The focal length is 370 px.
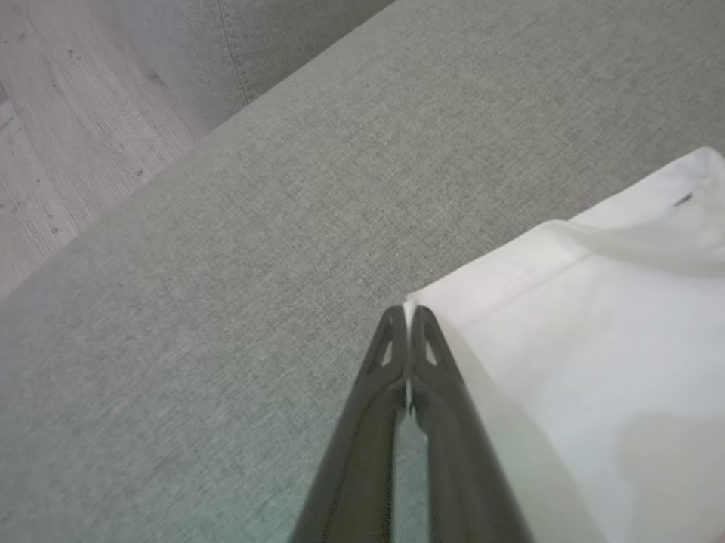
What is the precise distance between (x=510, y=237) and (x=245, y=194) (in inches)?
4.27

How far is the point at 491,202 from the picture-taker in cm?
13.3

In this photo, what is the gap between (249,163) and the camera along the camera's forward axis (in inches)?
6.66

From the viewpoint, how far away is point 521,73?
15.1 centimetres

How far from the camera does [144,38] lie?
343mm

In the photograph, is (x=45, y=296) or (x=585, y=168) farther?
(x=45, y=296)

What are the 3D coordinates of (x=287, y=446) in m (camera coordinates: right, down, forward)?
(-0.024, 0.057, 0.120)

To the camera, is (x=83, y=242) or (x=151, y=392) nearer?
(x=151, y=392)

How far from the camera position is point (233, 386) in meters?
0.131

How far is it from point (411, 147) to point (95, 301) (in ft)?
0.458

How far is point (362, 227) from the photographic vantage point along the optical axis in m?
0.142

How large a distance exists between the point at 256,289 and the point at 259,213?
0.033m

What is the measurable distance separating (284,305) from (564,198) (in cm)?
10.9

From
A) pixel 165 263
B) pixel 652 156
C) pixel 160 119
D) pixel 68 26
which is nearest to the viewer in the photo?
pixel 652 156

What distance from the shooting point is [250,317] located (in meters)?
0.139

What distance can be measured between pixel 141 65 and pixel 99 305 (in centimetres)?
74.6

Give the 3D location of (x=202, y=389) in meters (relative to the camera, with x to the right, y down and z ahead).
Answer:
(-0.056, 0.041, 0.133)

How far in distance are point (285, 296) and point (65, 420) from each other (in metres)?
0.093

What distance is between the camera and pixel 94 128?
0.690 metres

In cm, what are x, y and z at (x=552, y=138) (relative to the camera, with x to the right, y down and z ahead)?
(7.4, -5.2, 13.7)

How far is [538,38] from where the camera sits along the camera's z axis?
6.16 inches

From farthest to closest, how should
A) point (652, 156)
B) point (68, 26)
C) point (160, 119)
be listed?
point (68, 26)
point (160, 119)
point (652, 156)
